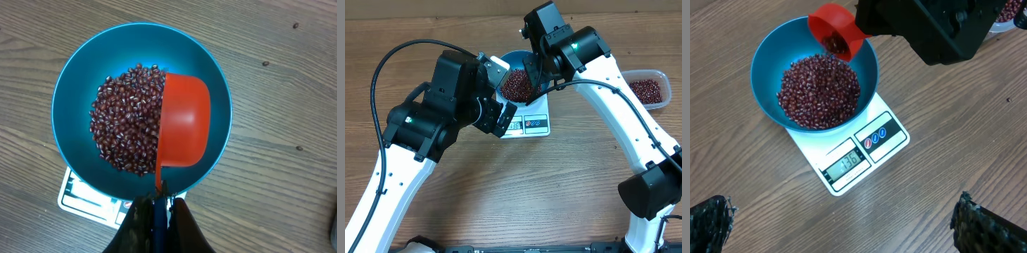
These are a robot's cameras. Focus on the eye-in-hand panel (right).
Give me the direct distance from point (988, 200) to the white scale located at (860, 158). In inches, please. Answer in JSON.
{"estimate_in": 8}
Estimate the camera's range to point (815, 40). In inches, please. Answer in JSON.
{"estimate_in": 14}
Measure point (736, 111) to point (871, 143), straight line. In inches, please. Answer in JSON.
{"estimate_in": 9}
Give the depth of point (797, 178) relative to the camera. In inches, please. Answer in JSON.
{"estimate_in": 14}
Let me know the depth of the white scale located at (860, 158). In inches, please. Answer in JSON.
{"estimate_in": 14}
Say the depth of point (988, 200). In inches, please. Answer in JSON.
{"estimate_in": 15}
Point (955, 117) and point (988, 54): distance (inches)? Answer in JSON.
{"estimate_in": 6}
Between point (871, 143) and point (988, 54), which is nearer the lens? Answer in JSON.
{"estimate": "point (871, 143)"}
